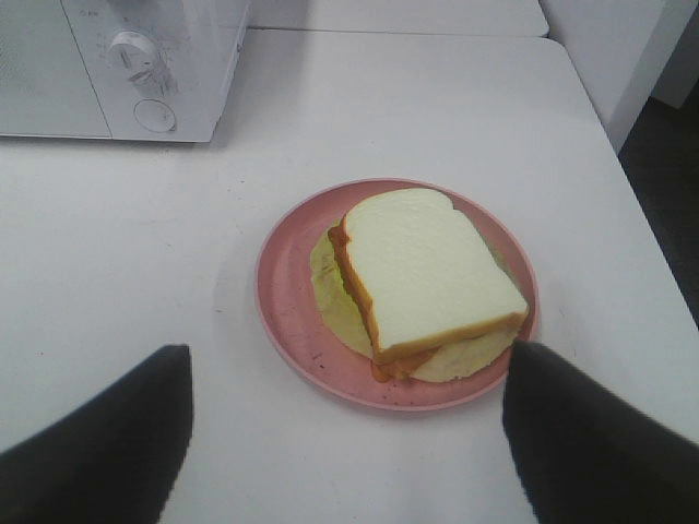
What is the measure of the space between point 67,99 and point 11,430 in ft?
0.914

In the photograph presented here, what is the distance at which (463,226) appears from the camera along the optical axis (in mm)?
407

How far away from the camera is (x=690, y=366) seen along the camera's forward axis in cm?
39.8

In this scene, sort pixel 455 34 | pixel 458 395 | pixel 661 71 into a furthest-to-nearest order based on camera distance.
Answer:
pixel 455 34, pixel 661 71, pixel 458 395

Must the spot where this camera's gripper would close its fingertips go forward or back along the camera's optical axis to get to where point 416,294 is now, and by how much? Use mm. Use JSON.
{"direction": "forward", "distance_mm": 246}

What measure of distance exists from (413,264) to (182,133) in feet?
0.862

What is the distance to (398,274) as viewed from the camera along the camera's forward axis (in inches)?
14.83

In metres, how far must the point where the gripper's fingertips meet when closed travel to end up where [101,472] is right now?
0.055

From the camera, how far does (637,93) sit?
0.551 metres

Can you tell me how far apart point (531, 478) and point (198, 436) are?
291mm

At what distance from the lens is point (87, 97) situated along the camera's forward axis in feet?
1.574

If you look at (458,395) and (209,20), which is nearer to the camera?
(458,395)

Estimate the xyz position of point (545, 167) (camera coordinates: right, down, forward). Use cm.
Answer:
(19.1, -7.2, 53.4)

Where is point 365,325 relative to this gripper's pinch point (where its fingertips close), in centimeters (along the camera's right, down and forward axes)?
(1.1, 2.6, 24.8)

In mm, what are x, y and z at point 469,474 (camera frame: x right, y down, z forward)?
(75, 145, 343)

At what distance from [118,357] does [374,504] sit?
0.203m

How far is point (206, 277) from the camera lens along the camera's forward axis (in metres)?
0.436

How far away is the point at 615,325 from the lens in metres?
0.417

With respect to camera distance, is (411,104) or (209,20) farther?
(411,104)

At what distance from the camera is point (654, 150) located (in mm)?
1758

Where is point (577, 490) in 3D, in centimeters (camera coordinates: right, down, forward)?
(3.7, 4.1, 9.0)

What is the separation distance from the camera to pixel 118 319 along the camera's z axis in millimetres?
410

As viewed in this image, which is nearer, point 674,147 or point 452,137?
point 452,137

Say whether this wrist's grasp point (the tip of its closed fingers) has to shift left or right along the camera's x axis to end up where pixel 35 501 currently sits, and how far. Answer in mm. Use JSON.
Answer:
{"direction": "left", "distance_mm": 36}

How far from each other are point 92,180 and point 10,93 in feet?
0.319

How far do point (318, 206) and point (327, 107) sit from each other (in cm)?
17.2

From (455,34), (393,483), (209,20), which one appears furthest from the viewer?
(455,34)
